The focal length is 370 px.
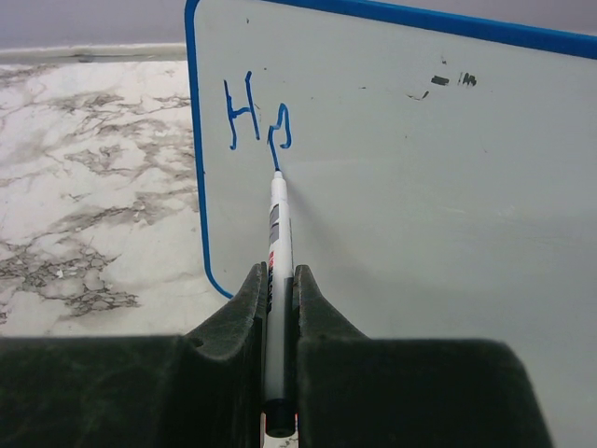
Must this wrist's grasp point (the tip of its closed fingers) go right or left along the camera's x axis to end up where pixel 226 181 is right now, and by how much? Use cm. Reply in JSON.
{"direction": "left", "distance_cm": 3.9}

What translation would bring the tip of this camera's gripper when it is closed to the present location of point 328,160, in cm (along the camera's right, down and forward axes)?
(1.9, -5.1, 2.5)

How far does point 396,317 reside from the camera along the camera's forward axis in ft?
0.676

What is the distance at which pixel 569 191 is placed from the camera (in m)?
0.129

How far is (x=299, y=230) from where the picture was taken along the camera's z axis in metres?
0.209

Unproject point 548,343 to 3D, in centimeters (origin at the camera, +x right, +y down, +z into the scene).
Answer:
(11.4, 5.4, 16.6)

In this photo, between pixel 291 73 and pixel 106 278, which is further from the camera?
pixel 106 278

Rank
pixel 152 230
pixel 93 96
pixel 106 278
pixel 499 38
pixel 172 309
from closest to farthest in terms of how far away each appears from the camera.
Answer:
1. pixel 499 38
2. pixel 172 309
3. pixel 106 278
4. pixel 152 230
5. pixel 93 96

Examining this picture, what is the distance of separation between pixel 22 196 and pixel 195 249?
21.8 cm

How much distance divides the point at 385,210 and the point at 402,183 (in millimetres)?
17

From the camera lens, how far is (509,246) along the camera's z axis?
0.151 metres

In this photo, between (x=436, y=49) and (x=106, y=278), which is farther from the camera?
(x=106, y=278)

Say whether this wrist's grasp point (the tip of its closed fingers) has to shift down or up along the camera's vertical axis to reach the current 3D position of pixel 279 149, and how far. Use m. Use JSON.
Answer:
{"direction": "up", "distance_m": 0.059}

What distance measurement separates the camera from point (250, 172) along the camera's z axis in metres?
0.204

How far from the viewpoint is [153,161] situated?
1.294 ft

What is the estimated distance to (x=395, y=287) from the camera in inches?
7.67

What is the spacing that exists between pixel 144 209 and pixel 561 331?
346 mm

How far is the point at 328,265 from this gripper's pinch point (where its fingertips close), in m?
0.067

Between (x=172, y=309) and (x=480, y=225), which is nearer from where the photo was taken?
(x=480, y=225)

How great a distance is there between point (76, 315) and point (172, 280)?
87 millimetres

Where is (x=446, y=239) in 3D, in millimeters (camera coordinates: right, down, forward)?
(65, 6, 163)

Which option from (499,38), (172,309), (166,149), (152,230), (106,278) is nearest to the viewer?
(499,38)

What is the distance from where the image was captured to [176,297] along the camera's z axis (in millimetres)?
314

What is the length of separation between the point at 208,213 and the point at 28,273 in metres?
0.225

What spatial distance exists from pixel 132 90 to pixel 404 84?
42.6 cm

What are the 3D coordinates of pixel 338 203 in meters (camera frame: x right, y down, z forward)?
(0.018, -0.012, 0.185)

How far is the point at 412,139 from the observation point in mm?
148
